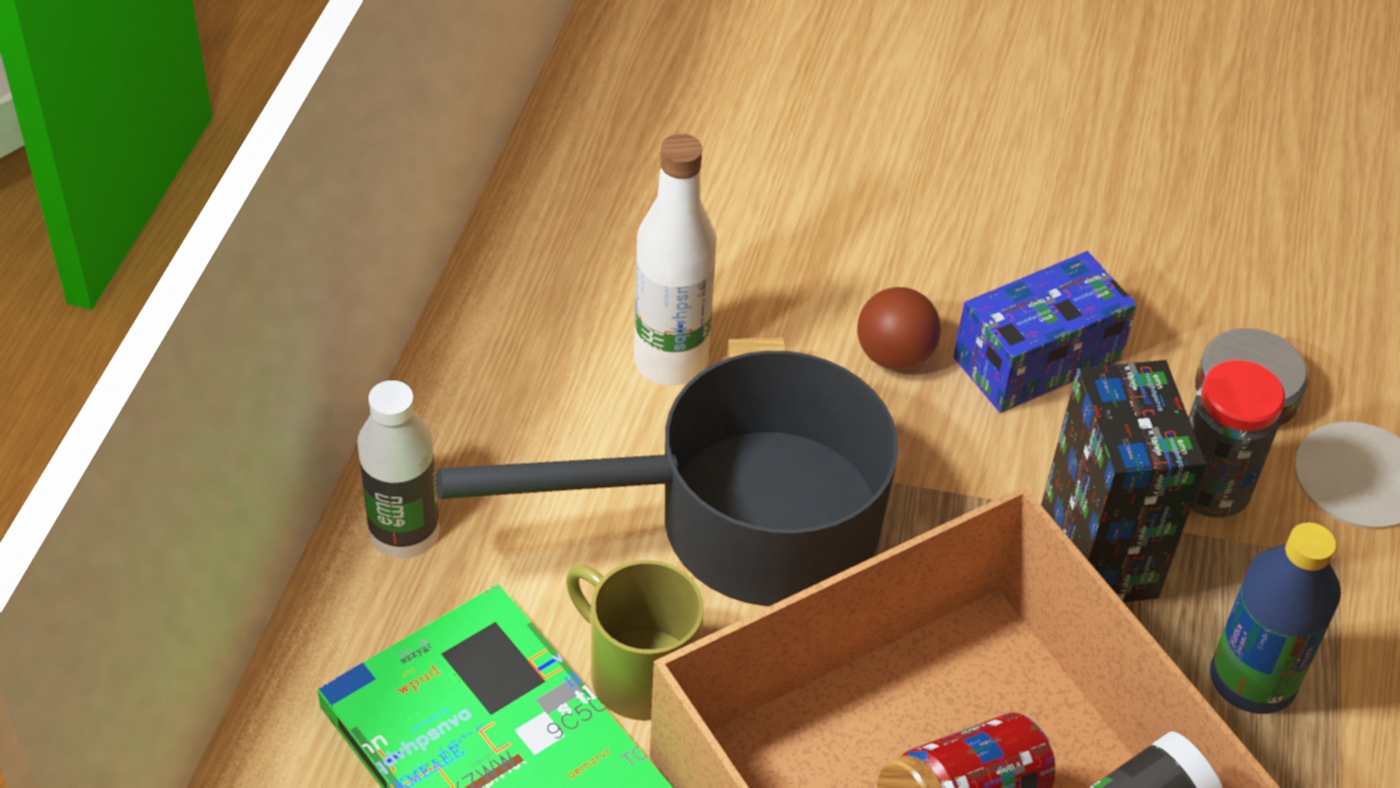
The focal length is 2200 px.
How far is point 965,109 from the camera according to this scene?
1970mm

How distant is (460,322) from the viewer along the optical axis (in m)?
1.780

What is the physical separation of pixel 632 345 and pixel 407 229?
0.208m

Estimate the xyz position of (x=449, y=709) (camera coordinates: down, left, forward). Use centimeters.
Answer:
(21.8, 17.3, 151.9)

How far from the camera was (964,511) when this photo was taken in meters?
1.679

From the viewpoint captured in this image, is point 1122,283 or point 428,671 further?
point 1122,283

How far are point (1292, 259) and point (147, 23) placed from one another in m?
1.709

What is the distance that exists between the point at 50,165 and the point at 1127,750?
1776 mm

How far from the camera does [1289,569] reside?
1476 millimetres

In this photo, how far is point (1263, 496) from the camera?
170.1 cm

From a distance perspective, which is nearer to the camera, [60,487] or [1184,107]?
[60,487]

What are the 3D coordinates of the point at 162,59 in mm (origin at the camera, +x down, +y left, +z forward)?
(-463, 744, 3043)

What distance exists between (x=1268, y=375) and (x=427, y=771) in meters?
0.673

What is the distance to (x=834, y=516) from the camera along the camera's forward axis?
1665 millimetres

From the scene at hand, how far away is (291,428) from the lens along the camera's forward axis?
1.535 meters

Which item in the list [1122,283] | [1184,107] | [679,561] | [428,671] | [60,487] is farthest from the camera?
[1184,107]

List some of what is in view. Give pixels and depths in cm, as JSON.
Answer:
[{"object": "pot", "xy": [750, 469], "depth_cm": 169.1}, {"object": "mug", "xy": [637, 621], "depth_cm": 158.4}]

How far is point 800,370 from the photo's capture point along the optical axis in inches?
65.30
